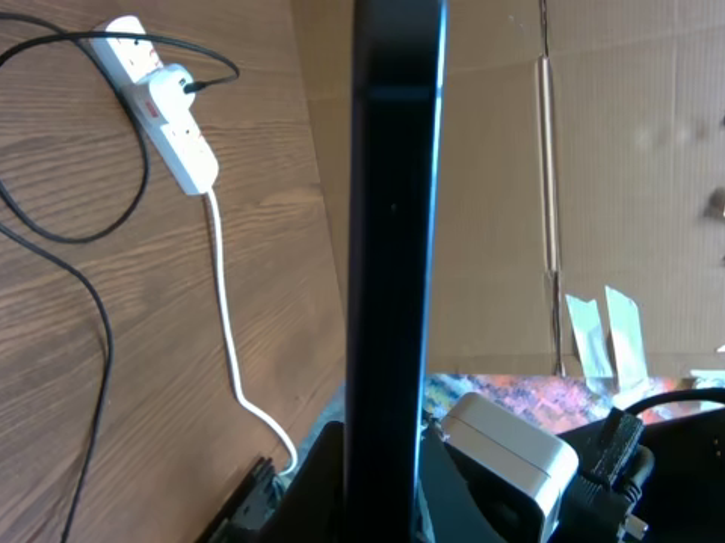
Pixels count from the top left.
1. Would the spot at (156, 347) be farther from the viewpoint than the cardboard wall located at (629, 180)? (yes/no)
No
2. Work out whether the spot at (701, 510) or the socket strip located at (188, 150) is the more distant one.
From the camera's viewpoint, the farther of the spot at (701, 510) and the socket strip located at (188, 150) is the socket strip located at (188, 150).
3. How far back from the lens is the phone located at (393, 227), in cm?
In camera coordinates, the phone located at (393, 227) has a depth of 5.5 centimeters.
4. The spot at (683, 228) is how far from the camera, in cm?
The spot at (683, 228) sits 85.7 centimeters from the camera.
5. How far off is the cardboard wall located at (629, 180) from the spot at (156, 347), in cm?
Between the spot at (156, 347) and the cardboard wall located at (629, 180), the distance is 80.3 centimeters.
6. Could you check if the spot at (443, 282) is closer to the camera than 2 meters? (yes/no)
Yes
